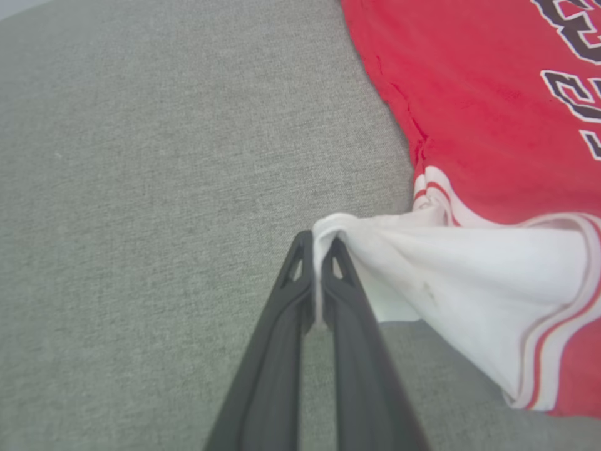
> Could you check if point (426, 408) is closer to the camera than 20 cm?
Yes.
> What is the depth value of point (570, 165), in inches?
It's roughly 5.6 in from the lens.
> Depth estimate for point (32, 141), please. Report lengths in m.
I'd say 0.208 m.
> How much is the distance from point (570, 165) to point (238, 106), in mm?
roughly 191 mm
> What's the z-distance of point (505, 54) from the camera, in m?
Its depth is about 0.178 m.
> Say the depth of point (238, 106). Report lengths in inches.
7.5 in or so.
